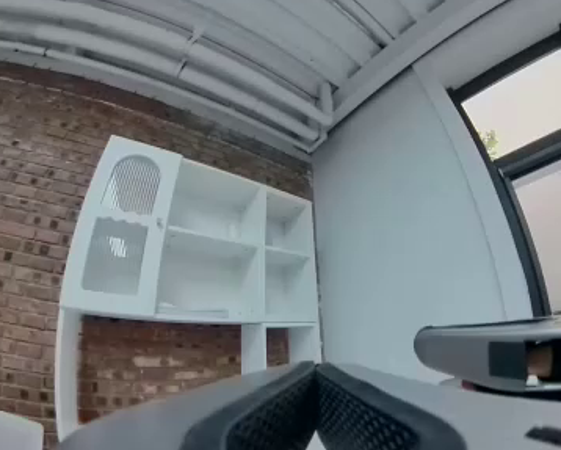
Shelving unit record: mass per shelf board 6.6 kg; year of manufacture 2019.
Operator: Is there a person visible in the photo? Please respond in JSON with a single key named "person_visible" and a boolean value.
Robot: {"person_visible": false}
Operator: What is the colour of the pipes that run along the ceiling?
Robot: The pipes along the ceiling are white.
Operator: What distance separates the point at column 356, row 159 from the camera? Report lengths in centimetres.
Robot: 160.1cm.
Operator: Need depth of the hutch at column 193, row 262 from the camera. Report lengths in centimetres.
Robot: 109.8cm.
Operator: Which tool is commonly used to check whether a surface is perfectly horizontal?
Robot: A spirit level
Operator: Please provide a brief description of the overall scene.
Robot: The photo looks upward at a white cabinet with open shelves and one door, standing in front of a brick wall. Pipes run along the ceiling, and a plain wall and a dark-framed window are on the right. Dark gripper fingers are visible at the bottom edge.
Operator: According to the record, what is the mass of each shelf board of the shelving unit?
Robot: The mass of each shelf board is 6.6 kg.
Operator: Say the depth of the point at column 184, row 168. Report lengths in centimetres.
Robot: 103.6cm.
